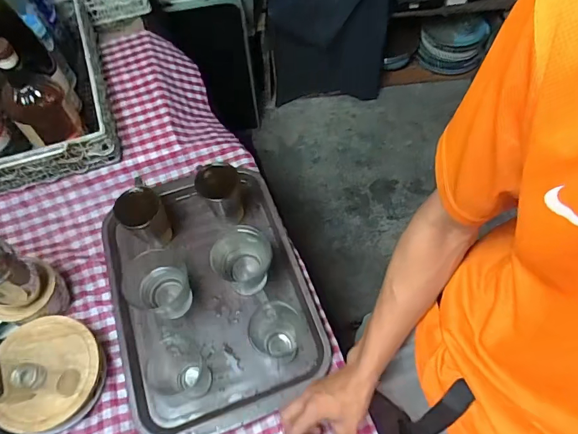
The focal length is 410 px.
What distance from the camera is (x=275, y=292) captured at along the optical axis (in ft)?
2.286

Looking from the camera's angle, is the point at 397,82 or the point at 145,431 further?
the point at 397,82

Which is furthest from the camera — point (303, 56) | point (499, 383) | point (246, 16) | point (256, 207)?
point (303, 56)

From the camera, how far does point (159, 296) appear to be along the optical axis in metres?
0.668

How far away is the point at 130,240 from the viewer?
0.678 m

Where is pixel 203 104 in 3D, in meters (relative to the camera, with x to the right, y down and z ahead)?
(-0.190, -0.249, 0.923)

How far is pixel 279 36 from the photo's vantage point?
4.610 feet

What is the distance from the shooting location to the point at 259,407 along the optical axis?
597 mm

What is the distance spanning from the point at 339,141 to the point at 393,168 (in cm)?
23.3

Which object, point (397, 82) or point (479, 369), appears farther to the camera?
point (397, 82)

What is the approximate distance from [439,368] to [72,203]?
66.2 centimetres

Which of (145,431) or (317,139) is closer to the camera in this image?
(145,431)

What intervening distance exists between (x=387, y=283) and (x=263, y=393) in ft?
0.887

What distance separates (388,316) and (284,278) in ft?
0.801

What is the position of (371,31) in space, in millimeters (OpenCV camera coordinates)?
(298, -668, 1492)

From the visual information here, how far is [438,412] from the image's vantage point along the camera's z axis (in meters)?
0.458

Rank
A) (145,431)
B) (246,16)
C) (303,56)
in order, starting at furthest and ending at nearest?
(303,56), (246,16), (145,431)

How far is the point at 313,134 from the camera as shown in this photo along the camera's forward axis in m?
1.644

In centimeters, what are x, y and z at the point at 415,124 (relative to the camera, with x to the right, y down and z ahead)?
(49.8, -36.4, 162.5)

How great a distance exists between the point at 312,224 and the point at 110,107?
83.1 cm

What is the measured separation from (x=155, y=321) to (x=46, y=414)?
0.182 metres

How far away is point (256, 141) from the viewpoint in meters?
1.541

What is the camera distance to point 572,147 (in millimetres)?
251
